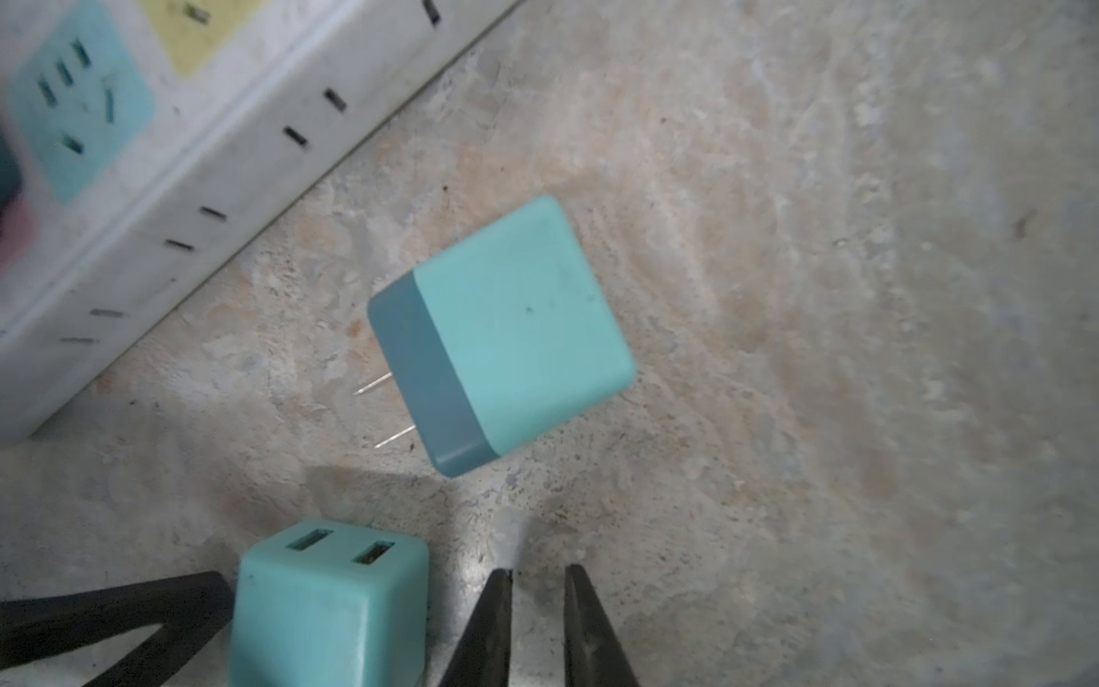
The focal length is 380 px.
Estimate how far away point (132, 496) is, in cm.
13.0
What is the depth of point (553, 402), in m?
0.08
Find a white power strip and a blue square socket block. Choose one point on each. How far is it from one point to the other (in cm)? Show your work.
White power strip: at (288, 94), depth ≈ 8.9 cm
Blue square socket block: at (498, 332), depth ≈ 8.1 cm
Offset in the image plane ≈ 7.1 cm
Depth offset = 8.9 - 8.1 = 0.8 cm
Distance = √(offset in the image plane² + depth offset²) = √(7.1² + 0.8²) = 7.1 cm
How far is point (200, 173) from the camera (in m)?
0.09
